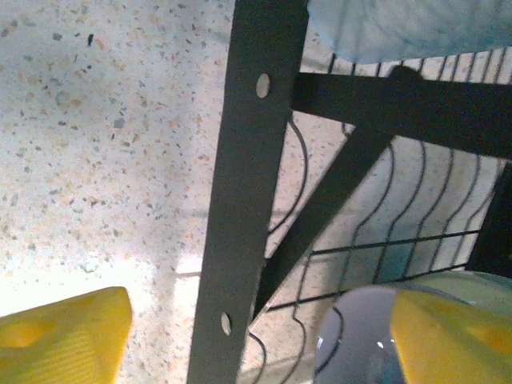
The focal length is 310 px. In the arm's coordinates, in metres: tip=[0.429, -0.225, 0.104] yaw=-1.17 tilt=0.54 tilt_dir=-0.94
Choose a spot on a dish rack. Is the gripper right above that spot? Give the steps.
Dish rack: pixel (443, 108)
Going straight down, the gripper lands at: (176, 206)
Offset right in the picture ≈ 0.023 m
Offset up in the picture ≈ 0.059 m
Picture right, in the arm's axes = (cos(yaw), sin(yaw)) = (cos(-1.17), sin(-1.17)) = (0.390, -0.921)
Picture up, in the arm's axes = (-sin(yaw), cos(yaw)) = (0.921, 0.390)
Move = offset right × picture right + offset up × picture up = 0.023 × (0.390, -0.921) + 0.059 × (0.921, 0.390) = (0.063, 0.002) m
Goal = tip + move = (0.429, -0.225) + (0.063, 0.002) = (0.492, -0.223) m
Distance to move = √(0.063² + 0.002²) = 0.063 m
Lined up (within 0.02 m)? 0.063 ≥ 0.02, so no
